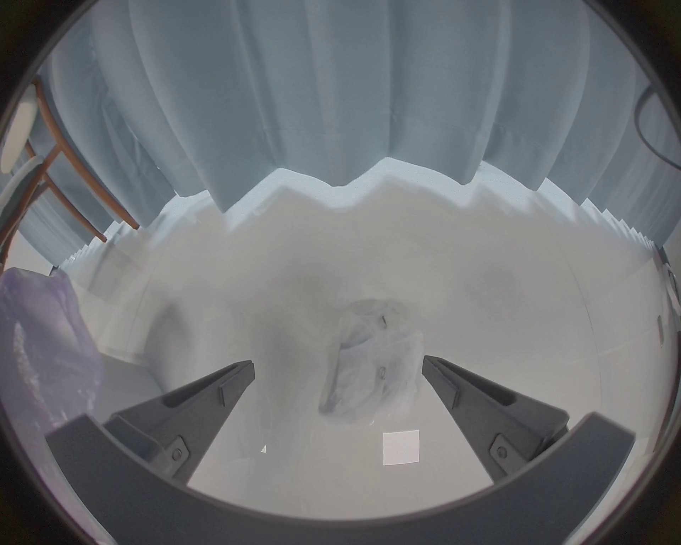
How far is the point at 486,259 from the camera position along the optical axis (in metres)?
0.205

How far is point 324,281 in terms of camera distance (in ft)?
0.734

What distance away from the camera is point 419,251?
225 millimetres

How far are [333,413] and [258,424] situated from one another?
82 mm

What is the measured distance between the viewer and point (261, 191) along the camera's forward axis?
0.332 meters

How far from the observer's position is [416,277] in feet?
0.683

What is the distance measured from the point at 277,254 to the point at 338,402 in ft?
0.656

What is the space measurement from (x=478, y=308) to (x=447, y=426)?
0.428 ft

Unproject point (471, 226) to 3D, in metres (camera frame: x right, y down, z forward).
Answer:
(0.199, -0.070, 0.234)

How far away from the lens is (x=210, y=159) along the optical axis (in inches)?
8.12

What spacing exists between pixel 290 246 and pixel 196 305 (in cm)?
16.7

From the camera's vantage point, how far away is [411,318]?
0.186 m

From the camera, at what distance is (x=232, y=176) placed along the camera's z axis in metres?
0.250

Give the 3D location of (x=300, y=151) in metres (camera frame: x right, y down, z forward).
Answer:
(-0.065, -0.206, 0.272)

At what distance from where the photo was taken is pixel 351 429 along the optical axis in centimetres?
13.7

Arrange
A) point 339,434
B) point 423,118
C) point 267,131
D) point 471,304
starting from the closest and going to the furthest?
point 339,434 → point 471,304 → point 423,118 → point 267,131

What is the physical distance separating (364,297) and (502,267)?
0.193 meters

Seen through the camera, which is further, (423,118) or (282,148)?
(282,148)

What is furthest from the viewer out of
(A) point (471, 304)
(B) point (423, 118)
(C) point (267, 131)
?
(C) point (267, 131)

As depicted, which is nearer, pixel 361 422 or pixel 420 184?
pixel 361 422

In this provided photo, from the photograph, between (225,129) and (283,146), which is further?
(283,146)

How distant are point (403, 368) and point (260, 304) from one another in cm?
17.8

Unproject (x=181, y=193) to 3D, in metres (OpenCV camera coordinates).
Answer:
(-0.374, -0.189, 0.329)
